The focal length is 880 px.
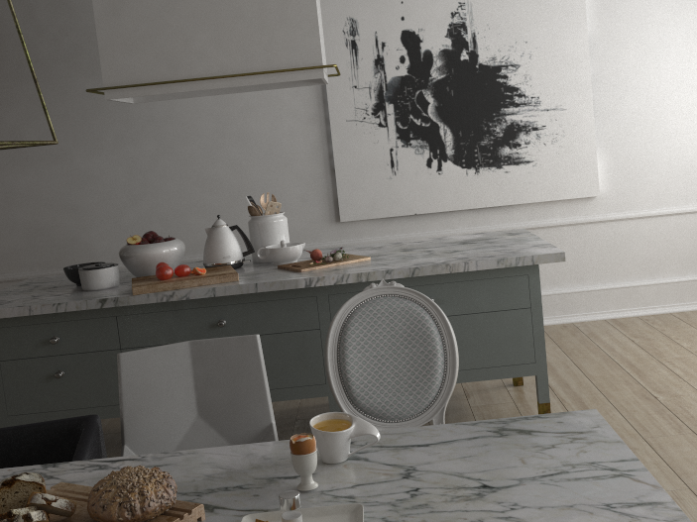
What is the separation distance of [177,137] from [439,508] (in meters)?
4.04

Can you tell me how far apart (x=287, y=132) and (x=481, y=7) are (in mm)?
1344

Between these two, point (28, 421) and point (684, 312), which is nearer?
point (28, 421)

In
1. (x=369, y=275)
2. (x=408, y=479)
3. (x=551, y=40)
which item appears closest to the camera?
(x=408, y=479)

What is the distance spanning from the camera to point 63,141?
5.22 m

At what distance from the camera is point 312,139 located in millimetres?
5184

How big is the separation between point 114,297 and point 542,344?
1653mm

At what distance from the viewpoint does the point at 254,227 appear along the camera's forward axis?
386 cm

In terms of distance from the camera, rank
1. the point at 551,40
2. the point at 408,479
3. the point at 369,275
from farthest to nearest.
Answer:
the point at 551,40 > the point at 369,275 > the point at 408,479

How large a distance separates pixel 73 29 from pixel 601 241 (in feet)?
11.0

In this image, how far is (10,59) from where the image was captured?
5160 millimetres

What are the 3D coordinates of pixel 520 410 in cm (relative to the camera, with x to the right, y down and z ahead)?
(74, 64, 377)

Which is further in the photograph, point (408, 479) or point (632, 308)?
point (632, 308)

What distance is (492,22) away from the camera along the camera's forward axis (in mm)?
5027

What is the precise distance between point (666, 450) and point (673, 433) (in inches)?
7.0

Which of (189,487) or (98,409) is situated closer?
(189,487)

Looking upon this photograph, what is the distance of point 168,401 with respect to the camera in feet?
7.56

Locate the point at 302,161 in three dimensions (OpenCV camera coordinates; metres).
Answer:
(-0.27, -0.59, 5.21)

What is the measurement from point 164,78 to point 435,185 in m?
2.05

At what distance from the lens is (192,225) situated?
5270mm

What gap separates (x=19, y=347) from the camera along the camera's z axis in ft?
11.4

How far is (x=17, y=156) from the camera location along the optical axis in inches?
206

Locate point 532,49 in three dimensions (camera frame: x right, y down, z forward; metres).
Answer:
(1.07, -1.24, 5.05)
